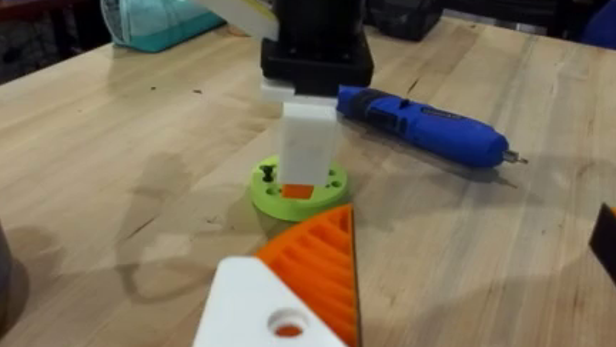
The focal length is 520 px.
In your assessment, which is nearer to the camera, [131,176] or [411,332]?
[411,332]

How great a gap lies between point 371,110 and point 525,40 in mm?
416

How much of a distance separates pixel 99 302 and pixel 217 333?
302mm

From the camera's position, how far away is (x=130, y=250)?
413 millimetres

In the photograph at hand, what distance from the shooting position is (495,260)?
0.408 metres

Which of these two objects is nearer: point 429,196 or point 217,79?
point 429,196

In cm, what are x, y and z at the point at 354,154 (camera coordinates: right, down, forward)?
(4.8, -1.9, 53.4)

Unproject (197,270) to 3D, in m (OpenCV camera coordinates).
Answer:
(-0.082, 0.073, 0.395)

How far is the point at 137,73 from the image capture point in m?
0.677

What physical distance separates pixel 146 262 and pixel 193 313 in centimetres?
6.6

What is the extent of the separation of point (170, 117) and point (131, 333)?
0.293m

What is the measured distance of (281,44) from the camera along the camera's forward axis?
0.348 metres

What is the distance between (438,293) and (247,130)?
0.282 metres

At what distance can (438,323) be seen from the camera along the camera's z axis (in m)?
0.355

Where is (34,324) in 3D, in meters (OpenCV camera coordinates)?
(-0.178, 0.100, 0.355)

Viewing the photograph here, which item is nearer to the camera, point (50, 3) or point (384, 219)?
point (384, 219)

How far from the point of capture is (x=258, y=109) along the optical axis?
1.991ft

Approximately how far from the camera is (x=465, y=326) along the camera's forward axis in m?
0.353

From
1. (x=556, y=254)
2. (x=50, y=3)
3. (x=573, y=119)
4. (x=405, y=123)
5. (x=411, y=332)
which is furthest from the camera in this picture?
(x=50, y=3)

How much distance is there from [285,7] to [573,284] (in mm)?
296

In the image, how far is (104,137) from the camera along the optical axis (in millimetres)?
549

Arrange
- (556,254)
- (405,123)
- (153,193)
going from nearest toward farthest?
1. (556,254)
2. (153,193)
3. (405,123)

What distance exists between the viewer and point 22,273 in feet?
1.291
